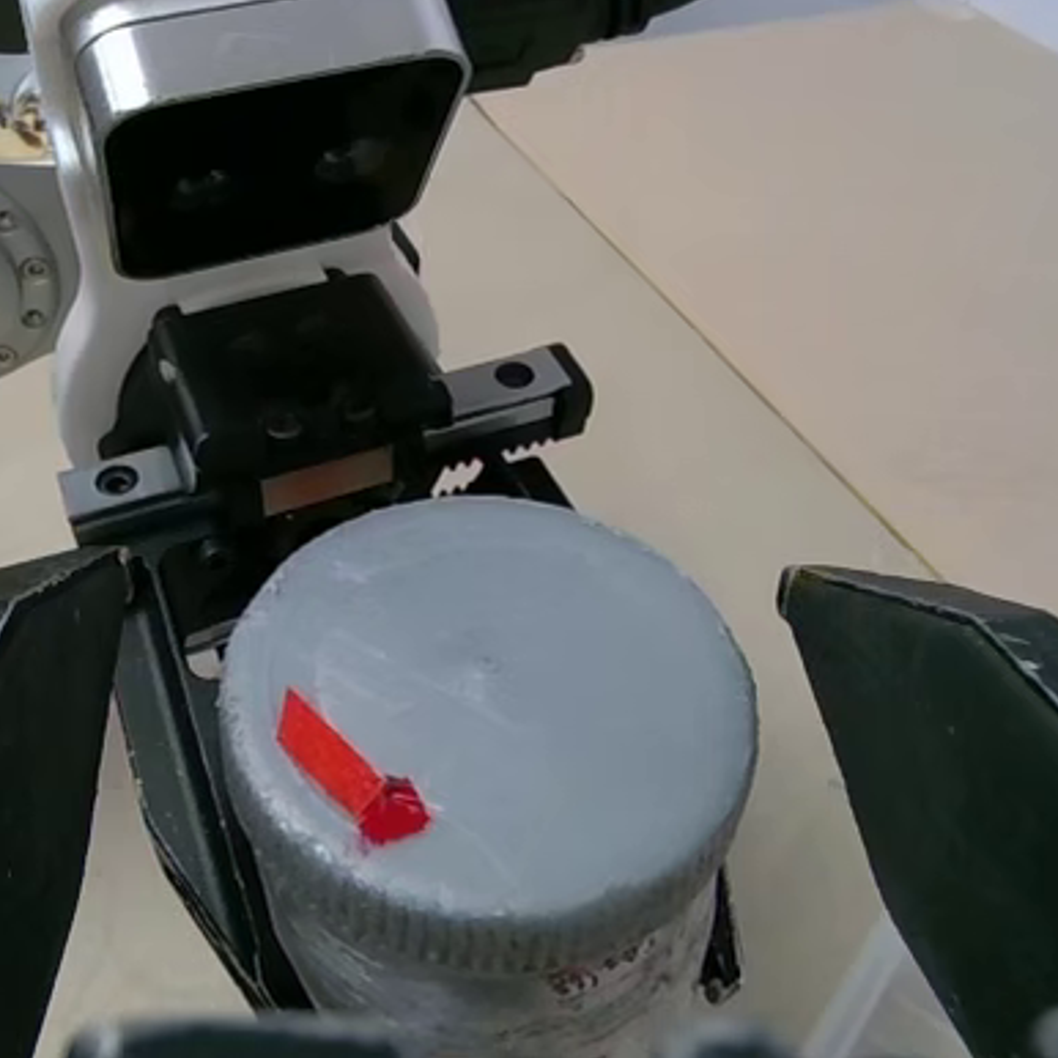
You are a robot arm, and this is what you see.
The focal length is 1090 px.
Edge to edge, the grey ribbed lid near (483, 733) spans 4.6 centimetres.
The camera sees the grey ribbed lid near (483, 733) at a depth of 9.3 centimetres.
